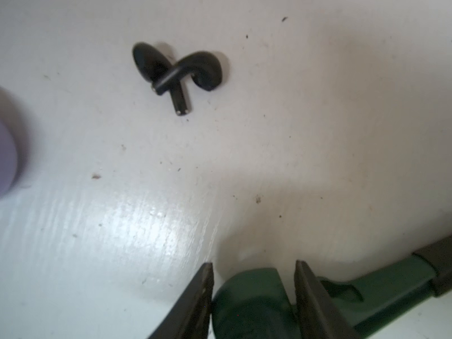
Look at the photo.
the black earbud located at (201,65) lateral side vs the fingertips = left
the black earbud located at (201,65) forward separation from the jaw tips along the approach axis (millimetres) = 33
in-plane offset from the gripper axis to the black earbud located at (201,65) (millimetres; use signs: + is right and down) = -22, -86
